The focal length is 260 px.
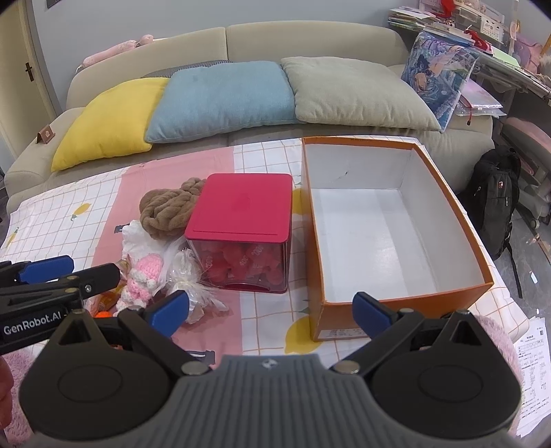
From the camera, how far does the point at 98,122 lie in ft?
2.005

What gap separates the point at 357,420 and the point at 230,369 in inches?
1.22

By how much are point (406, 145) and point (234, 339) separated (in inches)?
16.72

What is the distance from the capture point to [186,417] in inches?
1.50

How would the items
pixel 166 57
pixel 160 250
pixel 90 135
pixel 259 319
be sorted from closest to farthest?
pixel 259 319 < pixel 160 250 < pixel 90 135 < pixel 166 57

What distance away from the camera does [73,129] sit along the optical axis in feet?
2.051

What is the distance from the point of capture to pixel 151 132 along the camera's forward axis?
1.984ft

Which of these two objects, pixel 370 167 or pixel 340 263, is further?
pixel 370 167

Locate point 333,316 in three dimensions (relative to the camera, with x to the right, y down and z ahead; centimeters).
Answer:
(5.9, 8.1, 23.5)

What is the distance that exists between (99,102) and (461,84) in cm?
125.2

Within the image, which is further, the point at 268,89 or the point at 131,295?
the point at 268,89

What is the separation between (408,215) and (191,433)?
1.592ft

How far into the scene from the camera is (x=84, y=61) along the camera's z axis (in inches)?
37.86

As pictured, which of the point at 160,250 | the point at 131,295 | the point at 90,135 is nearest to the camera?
the point at 131,295

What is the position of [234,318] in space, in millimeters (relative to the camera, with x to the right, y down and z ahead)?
(-51, 116, 334)

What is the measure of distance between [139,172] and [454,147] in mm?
982

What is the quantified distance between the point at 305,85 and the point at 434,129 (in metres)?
0.407

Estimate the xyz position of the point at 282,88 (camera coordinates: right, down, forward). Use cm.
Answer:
(3.0, -40.9, 64.9)

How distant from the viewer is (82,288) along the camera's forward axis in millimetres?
128

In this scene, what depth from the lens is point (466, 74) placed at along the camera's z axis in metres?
0.537

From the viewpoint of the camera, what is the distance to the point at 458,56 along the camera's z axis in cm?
51.7

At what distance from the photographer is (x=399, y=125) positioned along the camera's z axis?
2.040 feet

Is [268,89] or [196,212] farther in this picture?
[268,89]
